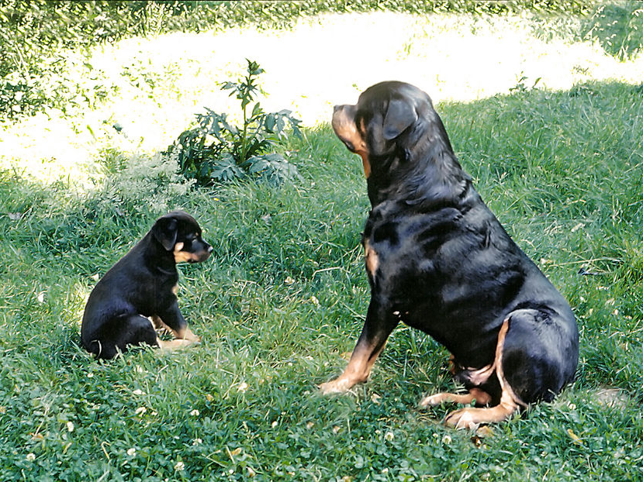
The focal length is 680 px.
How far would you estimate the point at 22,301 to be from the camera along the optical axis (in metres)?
4.58

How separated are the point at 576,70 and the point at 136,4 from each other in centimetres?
798

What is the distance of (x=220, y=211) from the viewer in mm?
5384

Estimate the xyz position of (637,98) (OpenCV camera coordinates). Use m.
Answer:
(3.46, -1.57, 7.41)

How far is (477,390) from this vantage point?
3.66m

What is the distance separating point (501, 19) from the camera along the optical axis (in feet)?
36.9

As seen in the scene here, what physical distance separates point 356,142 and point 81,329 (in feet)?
6.48

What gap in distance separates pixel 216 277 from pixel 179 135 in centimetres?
197

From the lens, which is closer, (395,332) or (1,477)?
(1,477)

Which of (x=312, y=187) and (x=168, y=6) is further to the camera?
(x=168, y=6)

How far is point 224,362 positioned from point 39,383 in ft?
3.37

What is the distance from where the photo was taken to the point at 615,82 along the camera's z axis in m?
8.08

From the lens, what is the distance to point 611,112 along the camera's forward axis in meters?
7.09

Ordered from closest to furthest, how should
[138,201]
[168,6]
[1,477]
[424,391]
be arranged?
[1,477], [424,391], [138,201], [168,6]

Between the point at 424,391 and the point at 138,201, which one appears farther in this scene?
the point at 138,201

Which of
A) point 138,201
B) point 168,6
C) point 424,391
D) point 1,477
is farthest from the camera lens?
point 168,6

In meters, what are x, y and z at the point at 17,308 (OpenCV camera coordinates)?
(-2.01, 0.44, 4.53)

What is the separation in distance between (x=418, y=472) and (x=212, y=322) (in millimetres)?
1810

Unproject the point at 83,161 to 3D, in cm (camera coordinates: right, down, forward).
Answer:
(-219, -73, 629)

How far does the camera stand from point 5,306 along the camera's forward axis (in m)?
4.53

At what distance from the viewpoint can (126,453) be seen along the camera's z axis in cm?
322

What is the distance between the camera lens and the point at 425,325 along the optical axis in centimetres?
361

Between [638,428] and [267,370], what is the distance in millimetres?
1985
